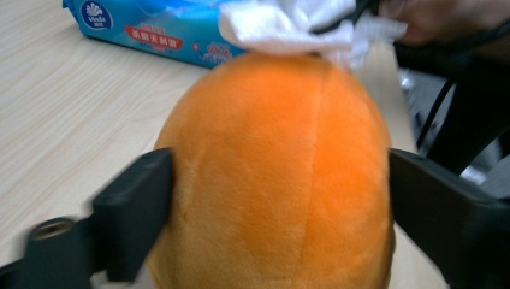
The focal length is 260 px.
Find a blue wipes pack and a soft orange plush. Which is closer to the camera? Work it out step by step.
Blue wipes pack: pixel (167, 28), depth ≈ 25.3 cm
Soft orange plush: pixel (274, 133), depth ≈ 7.2 cm
Compare the depths: 7.2 < 25.3
Closer: soft orange plush
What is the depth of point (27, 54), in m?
0.26
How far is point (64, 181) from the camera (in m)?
0.18
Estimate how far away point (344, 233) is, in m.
0.07
